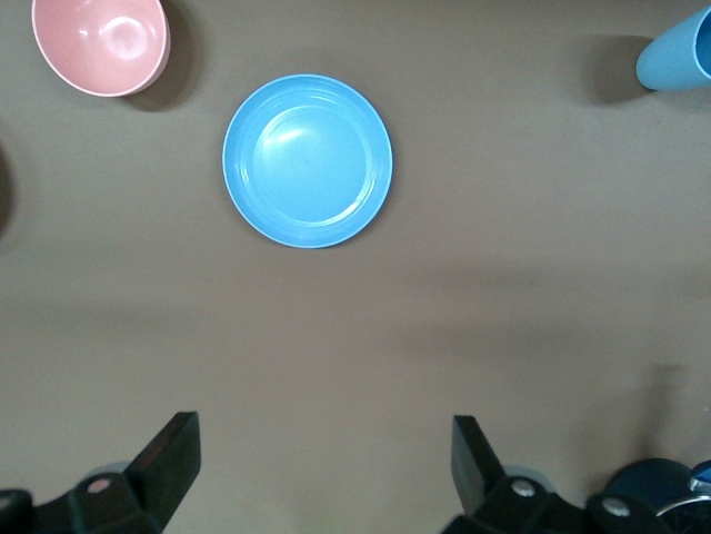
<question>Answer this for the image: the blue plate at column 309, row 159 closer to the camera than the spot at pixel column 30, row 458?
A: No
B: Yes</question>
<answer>B</answer>
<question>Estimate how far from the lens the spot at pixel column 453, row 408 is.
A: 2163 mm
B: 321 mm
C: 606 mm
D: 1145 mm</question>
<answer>C</answer>
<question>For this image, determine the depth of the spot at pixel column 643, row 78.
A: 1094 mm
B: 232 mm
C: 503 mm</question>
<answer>C</answer>
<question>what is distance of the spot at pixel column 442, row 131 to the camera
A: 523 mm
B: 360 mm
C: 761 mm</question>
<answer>A</answer>
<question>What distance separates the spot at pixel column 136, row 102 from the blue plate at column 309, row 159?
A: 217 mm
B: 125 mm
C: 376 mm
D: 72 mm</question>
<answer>A</answer>
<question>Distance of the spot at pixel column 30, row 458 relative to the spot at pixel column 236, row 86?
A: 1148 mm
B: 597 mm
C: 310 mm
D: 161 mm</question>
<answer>B</answer>
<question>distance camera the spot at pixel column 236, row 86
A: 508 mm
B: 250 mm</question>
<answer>A</answer>
